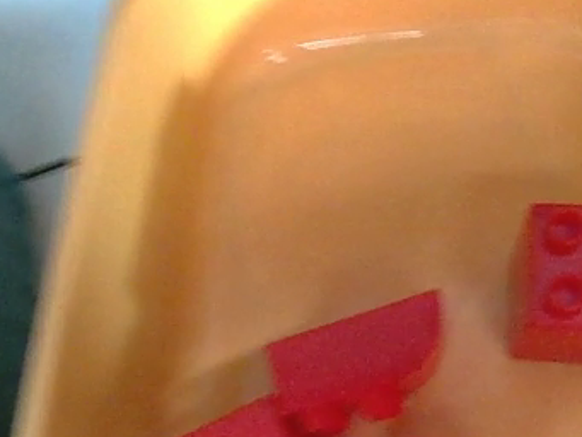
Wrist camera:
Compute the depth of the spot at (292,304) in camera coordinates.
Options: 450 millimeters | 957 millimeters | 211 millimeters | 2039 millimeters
211 millimeters
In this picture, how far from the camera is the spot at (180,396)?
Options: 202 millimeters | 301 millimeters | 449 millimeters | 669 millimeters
202 millimeters
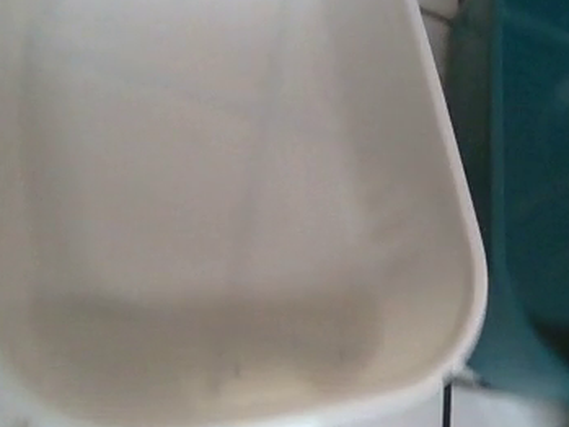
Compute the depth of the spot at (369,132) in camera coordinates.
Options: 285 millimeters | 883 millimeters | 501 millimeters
285 millimeters
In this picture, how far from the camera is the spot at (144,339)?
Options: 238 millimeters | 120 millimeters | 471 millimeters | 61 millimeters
238 millimeters
